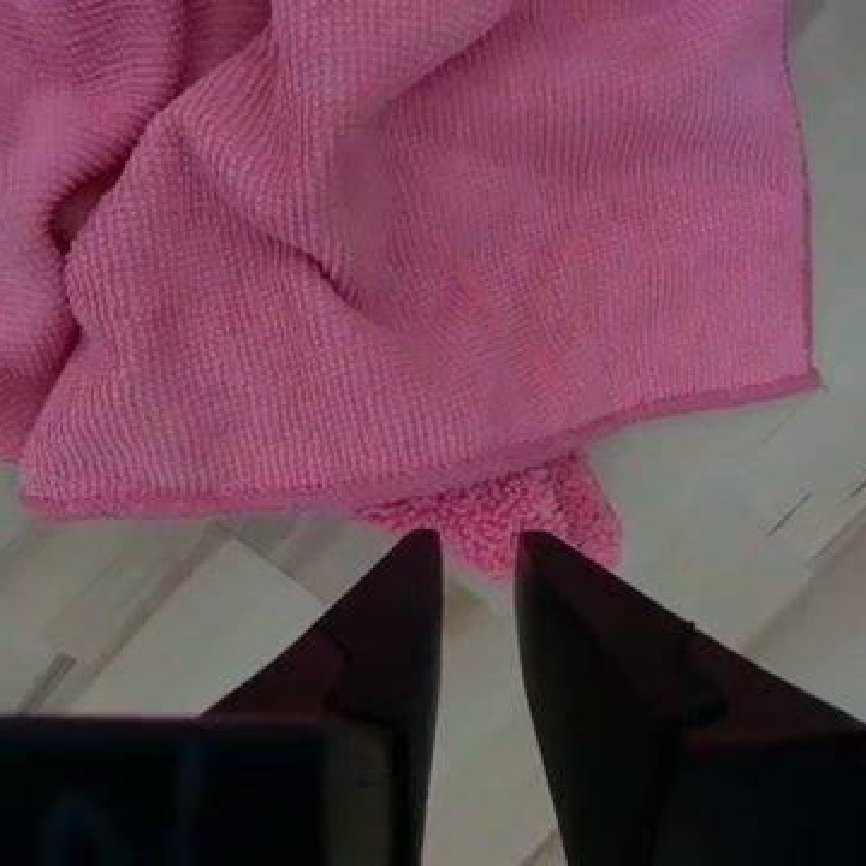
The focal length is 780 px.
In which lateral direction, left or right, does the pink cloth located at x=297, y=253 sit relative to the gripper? left
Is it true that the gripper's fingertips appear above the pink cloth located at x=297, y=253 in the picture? no
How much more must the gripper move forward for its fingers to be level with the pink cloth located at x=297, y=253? about 0.058 meters
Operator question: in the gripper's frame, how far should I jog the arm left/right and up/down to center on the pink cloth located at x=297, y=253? left 0.034 meters, up 0.038 meters
